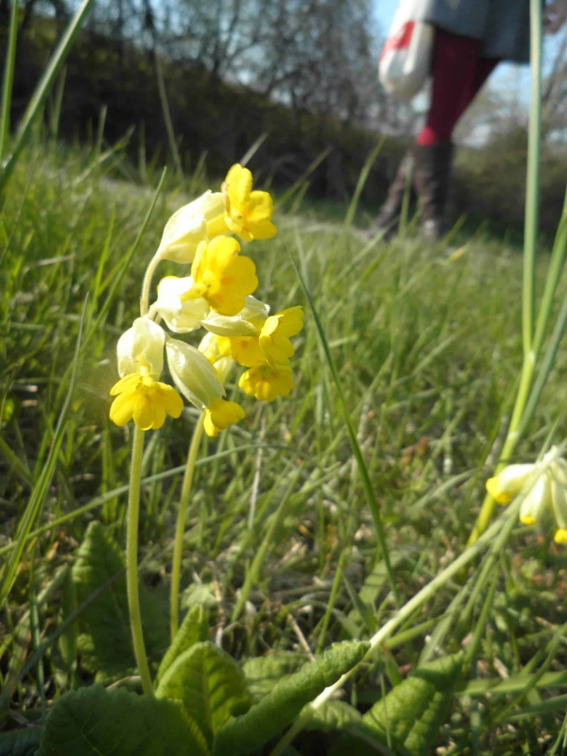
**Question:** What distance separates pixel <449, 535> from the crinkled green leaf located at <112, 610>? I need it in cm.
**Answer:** 15.3 cm.

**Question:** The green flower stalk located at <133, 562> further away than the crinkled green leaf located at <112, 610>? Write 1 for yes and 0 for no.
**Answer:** 0

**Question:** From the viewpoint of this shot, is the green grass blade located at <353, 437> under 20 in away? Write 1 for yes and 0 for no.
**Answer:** 1

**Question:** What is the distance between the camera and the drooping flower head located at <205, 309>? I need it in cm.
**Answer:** 23.5 cm.

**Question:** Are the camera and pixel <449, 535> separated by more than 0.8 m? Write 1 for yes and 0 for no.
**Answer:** 0

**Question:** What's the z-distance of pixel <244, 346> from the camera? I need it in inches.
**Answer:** 9.7 in.

